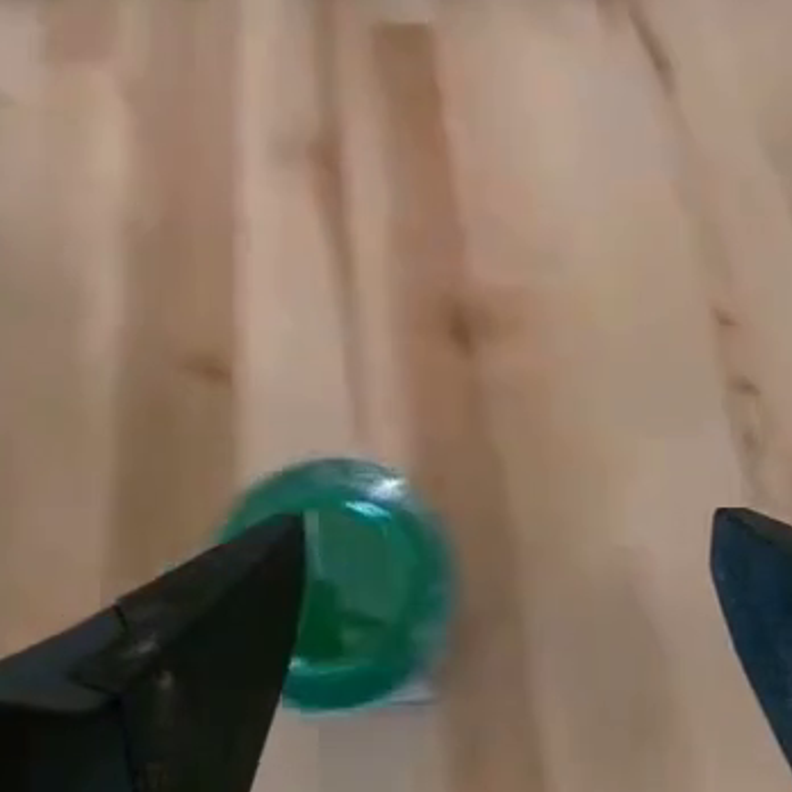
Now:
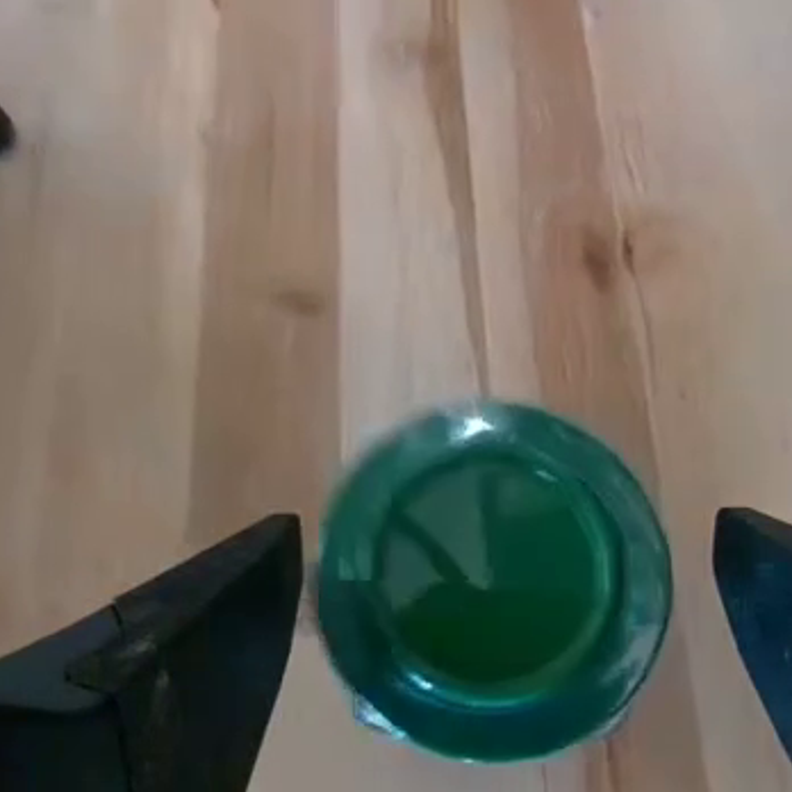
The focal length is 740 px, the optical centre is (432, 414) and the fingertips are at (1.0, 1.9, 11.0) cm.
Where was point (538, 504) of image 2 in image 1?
[357, 530]
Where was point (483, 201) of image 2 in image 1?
[364, 280]
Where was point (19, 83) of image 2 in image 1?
out of view
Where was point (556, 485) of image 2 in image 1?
[370, 517]
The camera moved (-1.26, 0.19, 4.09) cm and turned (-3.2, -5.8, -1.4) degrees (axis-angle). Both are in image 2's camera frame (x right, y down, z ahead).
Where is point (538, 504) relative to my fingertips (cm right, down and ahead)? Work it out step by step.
Match in image 1: (357, 530)
Lens distortion: small
Corrected for the turn = (357, 530) rotated by (3.2, 5.8, 1.4) degrees = (430, 487)
Disparity in x = 430 − 538 = -108 px
Pixels from centre = 430 − 432 = -2 px
Depth = (focal length × move right − pixels from centre × move ahead) / disparity = (740 × (-1.26) − (-2) × 4.09) / (-108) = (-932.4 − (-8.18)) / (-108) = -924.22 / (-108) = 8.6 cm
Right of the camera = (x − centre x) × depth / focal length = (538 − 432) × 8.6 / 740 = 1.2 cm
Down from the camera = (y − centre y) × depth / focal length = (504 − 414) × 8.6 / 740 = 1.0 cm
Offset = (right, down, depth) − fingertips = (1.2, 1.0, 8.6) − (1.0, 1.9, 11.0) = (0.2, -0.9, -2.4) cm
Is that point where the fingertips would close? maybe
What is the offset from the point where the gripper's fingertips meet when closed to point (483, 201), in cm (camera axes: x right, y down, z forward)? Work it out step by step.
Match in image 1: (364, 280)
Lens distortion: small
Corrected for the turn = (364, 280) rotated by (3.2, 5.8, 1.4) degrees = (443, 237)
Disparity in x = 443 − 483 = -40 px
Pixels from centre = 443 − 432 = 11 px
Depth = (focal length × move right − pixels from centre × move ahead) / disparity = (740 × (-1.26) − 11 × 4.09) / (-40) = (-932.4 − 44.99) / (-40) = -977.39 / (-40) = 24.4 cm
Right of the camera = (x − centre x) × depth / focal length = (483 − 432) × 24.4 / 740 = 1.7 cm
Down from the camera = (y − centre y) × depth / focal length = (201 − 414) × 24.4 / 740 = -7.0 cm
Offset = (right, down, depth) − fingertips = (1.7, -7.0, 24.4) − (1.0, 1.9, 11.0) = (0.7, -8.9, 13.4) cm
Is that point where the fingertips would close? no
